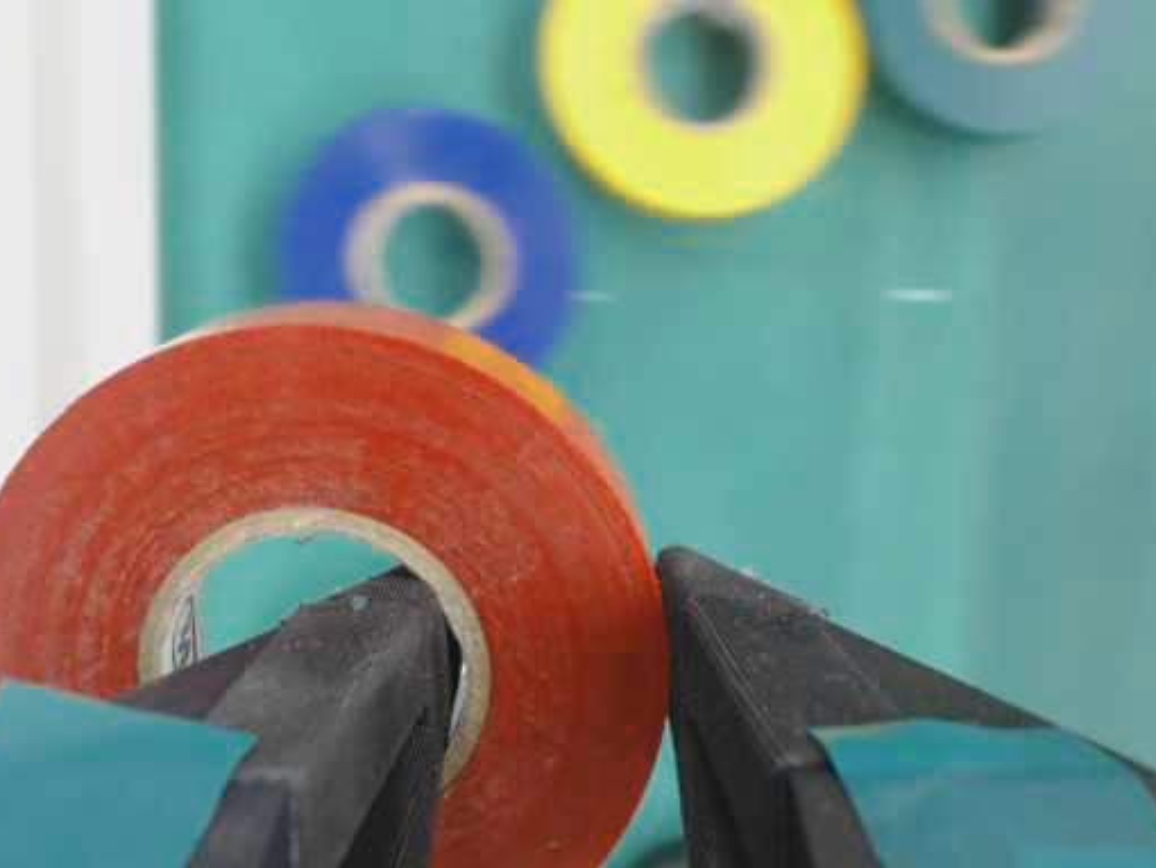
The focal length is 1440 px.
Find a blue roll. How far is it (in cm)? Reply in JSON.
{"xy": [1030, 84], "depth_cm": 36.6}
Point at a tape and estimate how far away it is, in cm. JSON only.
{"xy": [676, 168], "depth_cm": 36.4}
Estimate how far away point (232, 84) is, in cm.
37.4
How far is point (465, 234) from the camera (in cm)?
38.1
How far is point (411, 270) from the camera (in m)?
0.38
